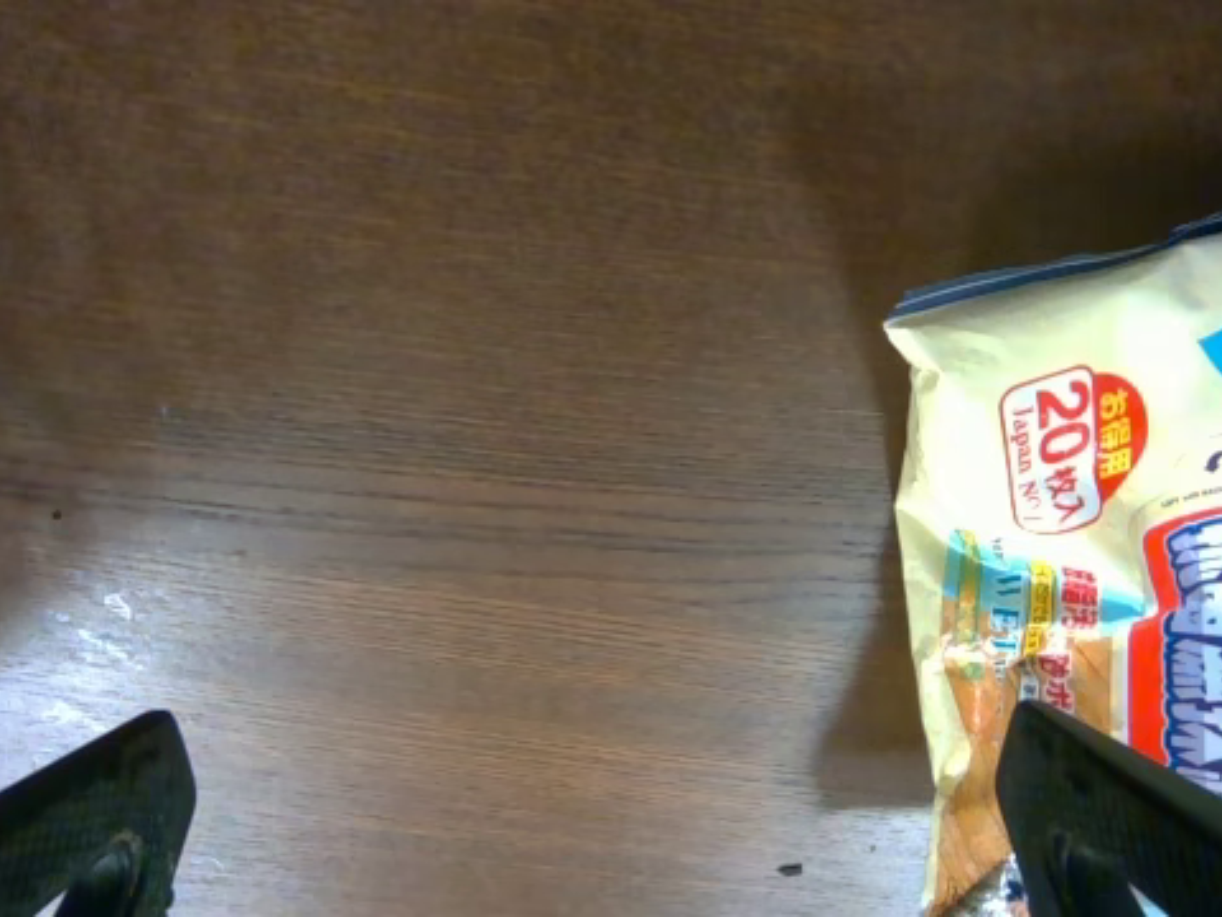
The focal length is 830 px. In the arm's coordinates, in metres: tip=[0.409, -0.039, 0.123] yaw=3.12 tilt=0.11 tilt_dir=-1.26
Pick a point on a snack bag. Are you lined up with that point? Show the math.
Snack bag: at (1154, 487)
Spot straight below the gripper: (616, 415)
Gap right in the image ~ 0.126 m
Gap up in the image ~ -0.005 m
Image right, in the arm's axes = (cos(yaw), sin(yaw)) = (cos(3.12), sin(3.12)) = (-1.000, 0.022)
Image up, in the arm's axes = (-sin(yaw), cos(yaw)) = (-0.022, -1.000)
Move = gap right * image right + gap up * image up = 0.126 * (-1.000, 0.022) + (-0.005) * (-0.022, -1.000) = (-0.126, 0.008) m
New position = tip + move = (0.409, -0.039) + (-0.126, 0.008) = (0.283, -0.031) m
Distance to move = sqrt((-0.126)**2 + 0.008**2) = 0.126 m
Lined up (within 0.02 m)? 0.126 >= 0.02, so no
